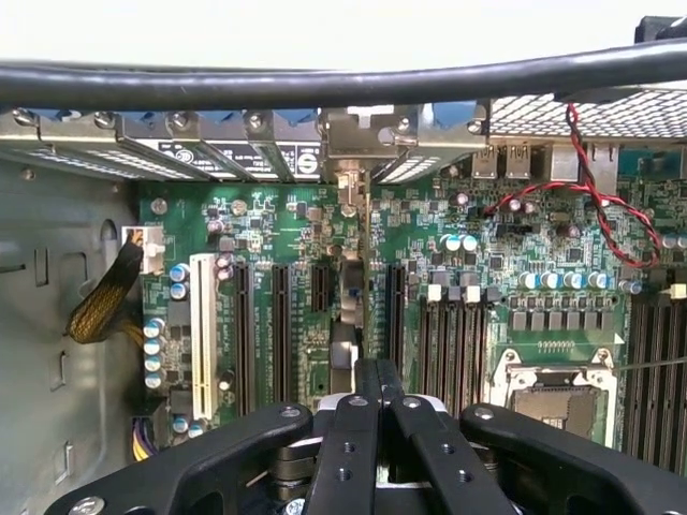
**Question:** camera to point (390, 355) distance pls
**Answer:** 229 mm

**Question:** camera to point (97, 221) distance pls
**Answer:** 195 mm

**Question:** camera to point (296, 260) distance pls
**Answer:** 229 mm

